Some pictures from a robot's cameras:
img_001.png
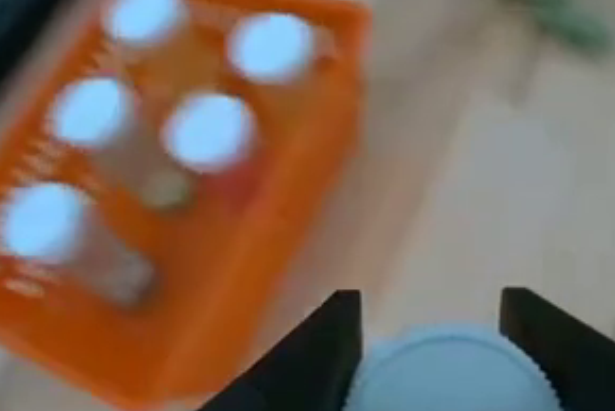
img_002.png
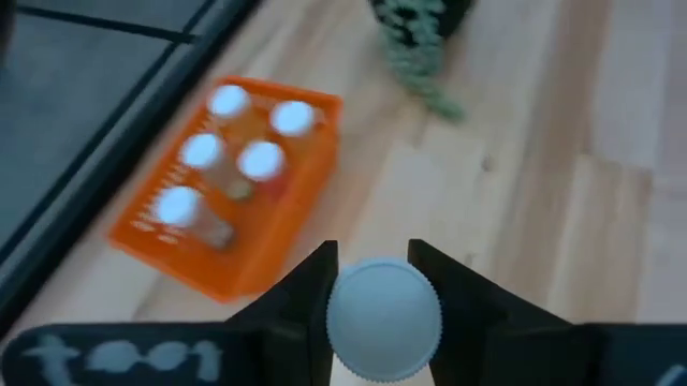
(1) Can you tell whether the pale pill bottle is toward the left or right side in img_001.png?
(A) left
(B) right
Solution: A
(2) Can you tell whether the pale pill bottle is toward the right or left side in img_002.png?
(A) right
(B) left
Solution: B
